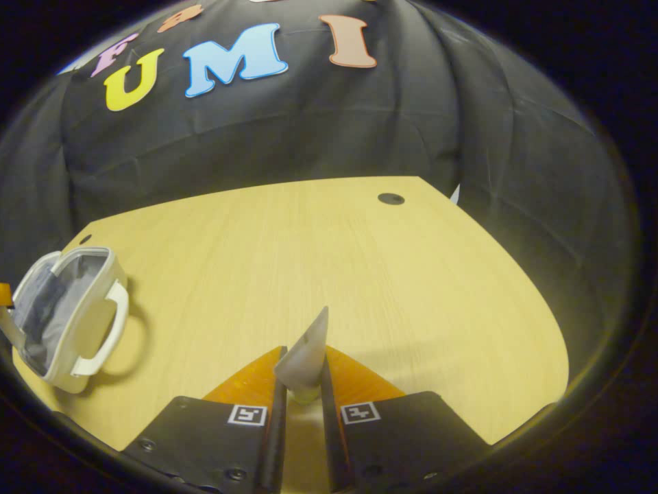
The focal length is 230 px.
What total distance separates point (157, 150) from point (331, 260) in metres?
0.79

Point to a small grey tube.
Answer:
(307, 353)

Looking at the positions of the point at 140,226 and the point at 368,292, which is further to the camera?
the point at 140,226

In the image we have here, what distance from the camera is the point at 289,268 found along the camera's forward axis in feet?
0.95

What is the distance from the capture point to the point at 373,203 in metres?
0.45

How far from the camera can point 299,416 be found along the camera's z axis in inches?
4.89

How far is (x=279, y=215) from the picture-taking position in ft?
1.34

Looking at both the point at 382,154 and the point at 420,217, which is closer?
the point at 420,217

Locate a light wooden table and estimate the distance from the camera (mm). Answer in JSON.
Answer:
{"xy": [341, 261], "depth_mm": 302}

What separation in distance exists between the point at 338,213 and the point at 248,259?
19.7cm

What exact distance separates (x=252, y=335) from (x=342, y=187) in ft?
1.38

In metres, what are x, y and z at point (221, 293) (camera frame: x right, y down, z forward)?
(-0.135, 0.068, 0.250)

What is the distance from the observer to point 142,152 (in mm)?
528

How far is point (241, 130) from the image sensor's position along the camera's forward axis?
0.57 meters

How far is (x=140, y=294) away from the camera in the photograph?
0.770 feet

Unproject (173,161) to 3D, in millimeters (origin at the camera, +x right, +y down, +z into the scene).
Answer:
(-543, -357, 585)

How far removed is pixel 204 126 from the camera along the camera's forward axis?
21.06 inches

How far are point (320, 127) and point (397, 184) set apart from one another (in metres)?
0.31

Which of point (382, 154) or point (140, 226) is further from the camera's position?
point (382, 154)
